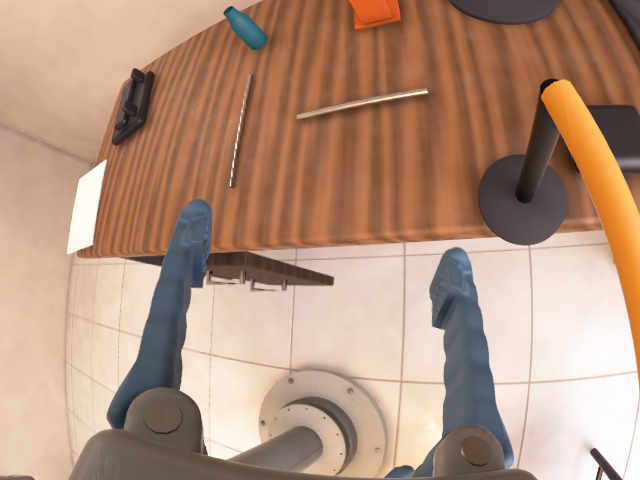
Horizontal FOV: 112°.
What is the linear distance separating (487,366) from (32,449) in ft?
11.467

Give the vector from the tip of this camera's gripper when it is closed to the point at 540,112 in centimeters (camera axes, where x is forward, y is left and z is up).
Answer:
(0.7, -15.2, 9.5)

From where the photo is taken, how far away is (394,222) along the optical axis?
0.427 meters

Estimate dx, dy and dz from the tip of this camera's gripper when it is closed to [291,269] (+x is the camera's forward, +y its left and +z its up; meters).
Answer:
(0.619, 0.073, -0.067)

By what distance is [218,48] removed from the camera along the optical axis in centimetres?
72.6

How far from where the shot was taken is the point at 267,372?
50.92 inches

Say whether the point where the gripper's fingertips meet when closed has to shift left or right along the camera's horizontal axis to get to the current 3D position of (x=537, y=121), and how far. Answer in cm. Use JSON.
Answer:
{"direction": "right", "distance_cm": 15.8}

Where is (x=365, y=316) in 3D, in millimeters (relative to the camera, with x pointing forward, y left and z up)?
(1167, -166, -279)

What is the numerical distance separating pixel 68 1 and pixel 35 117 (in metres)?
1.353

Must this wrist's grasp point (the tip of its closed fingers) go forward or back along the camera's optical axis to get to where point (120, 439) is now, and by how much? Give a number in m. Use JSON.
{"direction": "back", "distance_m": 0.132}

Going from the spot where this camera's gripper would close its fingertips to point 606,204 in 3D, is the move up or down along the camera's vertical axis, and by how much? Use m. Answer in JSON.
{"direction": "up", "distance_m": 0.024}

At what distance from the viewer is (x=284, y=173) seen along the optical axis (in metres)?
0.527

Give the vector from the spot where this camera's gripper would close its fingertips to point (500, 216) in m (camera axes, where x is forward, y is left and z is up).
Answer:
(0.178, -0.214, 0.033)

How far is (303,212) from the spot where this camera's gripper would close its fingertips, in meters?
0.322

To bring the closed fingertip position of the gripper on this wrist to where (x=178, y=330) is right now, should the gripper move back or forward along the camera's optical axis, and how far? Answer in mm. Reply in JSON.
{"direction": "back", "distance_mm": 79}

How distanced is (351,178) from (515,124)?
25.1cm

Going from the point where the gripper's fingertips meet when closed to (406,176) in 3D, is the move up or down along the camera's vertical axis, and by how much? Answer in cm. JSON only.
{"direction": "up", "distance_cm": 9.1}

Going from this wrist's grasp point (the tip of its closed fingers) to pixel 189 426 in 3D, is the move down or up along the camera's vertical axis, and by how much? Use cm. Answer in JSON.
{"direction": "down", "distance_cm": 3.7}

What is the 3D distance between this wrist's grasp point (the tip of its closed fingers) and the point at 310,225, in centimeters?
30.9

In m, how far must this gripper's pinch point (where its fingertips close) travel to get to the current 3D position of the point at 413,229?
0.266
